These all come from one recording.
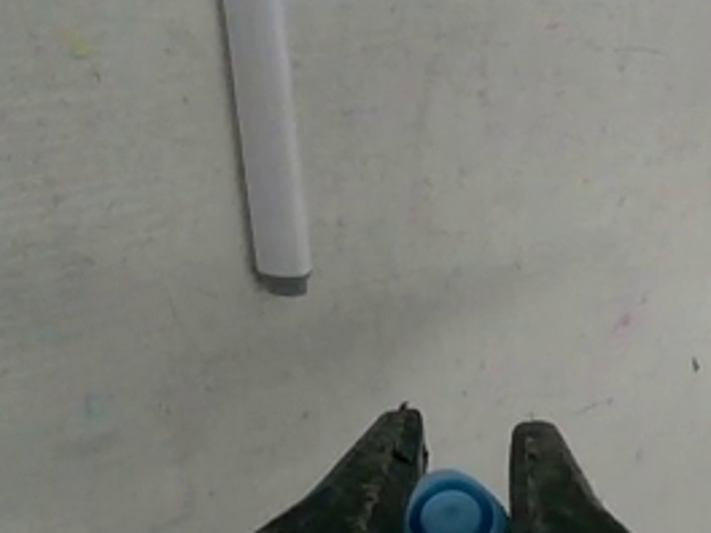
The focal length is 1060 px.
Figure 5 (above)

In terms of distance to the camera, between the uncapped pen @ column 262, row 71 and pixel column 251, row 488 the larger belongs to pixel column 251, row 488.
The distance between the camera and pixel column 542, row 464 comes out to 11.7 cm.
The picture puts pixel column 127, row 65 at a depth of 22.6 cm.
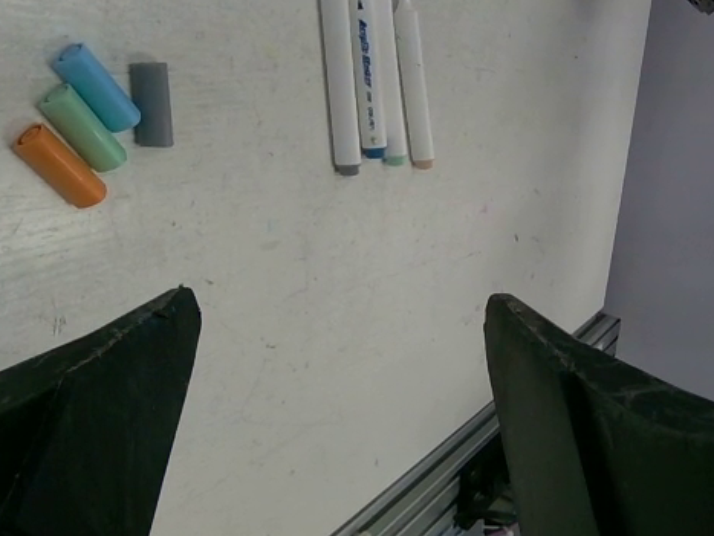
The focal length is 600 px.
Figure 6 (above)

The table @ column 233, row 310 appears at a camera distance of 28.2 cm.
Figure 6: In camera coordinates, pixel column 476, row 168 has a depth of 42.4 cm.
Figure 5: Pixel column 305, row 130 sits 26.1 cm from the camera.
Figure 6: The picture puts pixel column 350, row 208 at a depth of 32.8 cm.
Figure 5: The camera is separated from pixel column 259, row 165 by 24.8 cm.
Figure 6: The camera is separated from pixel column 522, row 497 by 11.6 cm.
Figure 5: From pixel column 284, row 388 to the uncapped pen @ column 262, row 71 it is 8.7 cm.
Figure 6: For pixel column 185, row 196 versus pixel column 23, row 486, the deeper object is pixel column 185, row 196.
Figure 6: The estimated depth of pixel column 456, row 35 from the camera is 36.3 cm.
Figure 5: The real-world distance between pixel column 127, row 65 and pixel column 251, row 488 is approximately 11.8 cm.
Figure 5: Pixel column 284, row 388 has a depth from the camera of 28.2 cm.
